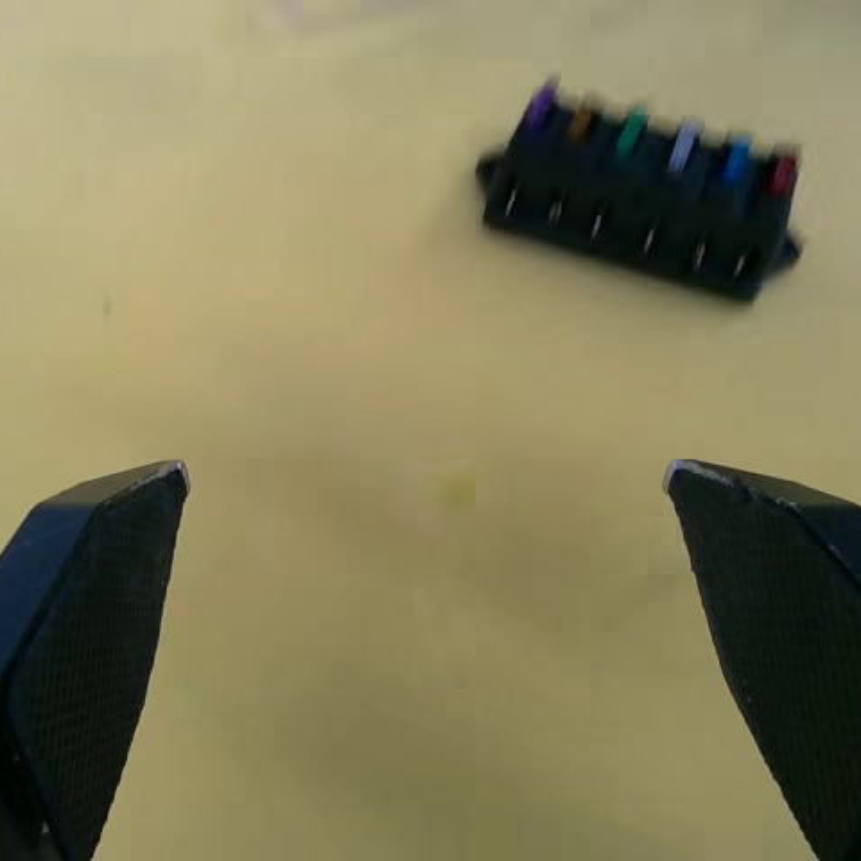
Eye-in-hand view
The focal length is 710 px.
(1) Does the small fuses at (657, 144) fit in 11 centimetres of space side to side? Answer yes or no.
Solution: yes
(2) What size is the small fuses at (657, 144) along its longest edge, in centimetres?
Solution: Around 9.6 centimetres, longest side.
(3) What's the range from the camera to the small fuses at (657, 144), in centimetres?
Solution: The depth is 22.5 centimetres.
